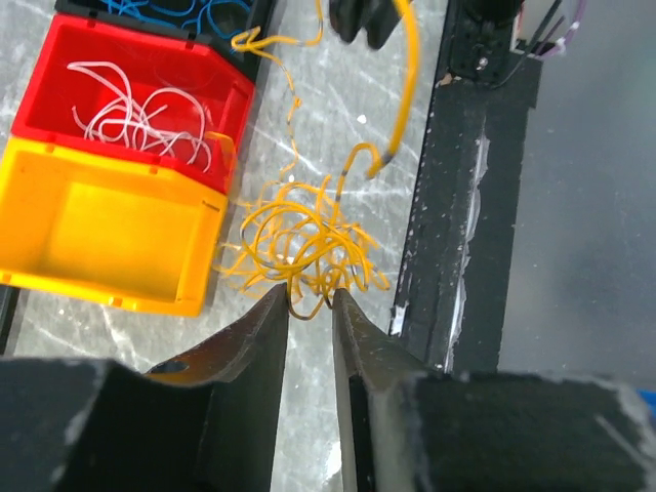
depth order the surface at (374, 283) vs the surface at (211, 342) - farther = The surface at (374, 283).
nearest to cam (the surface at (55, 352)|the surface at (577, 72)) = The surface at (55, 352).
the surface at (92, 124) distance from viewpoint = 41 centimetres.
lens-to-surface at (412, 135) distance = 45 centimetres.
the surface at (380, 75) distance from lens = 46 centimetres.
real distance the surface at (55, 352) to the surface at (92, 124) = 23 centimetres.
the surface at (374, 283) → the surface at (577, 72) length = 36 centimetres.
